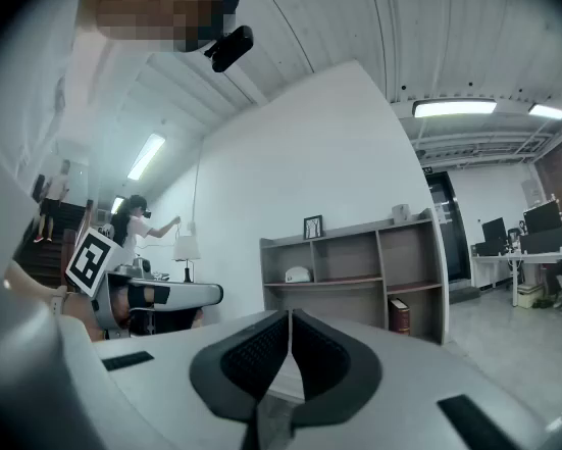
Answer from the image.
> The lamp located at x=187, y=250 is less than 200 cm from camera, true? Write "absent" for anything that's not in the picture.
Yep
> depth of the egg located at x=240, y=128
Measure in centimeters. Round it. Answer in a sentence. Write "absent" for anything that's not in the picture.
absent
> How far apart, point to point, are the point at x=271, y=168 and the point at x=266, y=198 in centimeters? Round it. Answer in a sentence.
The straight-line distance between the point at x=271, y=168 and the point at x=266, y=198 is 23 cm.
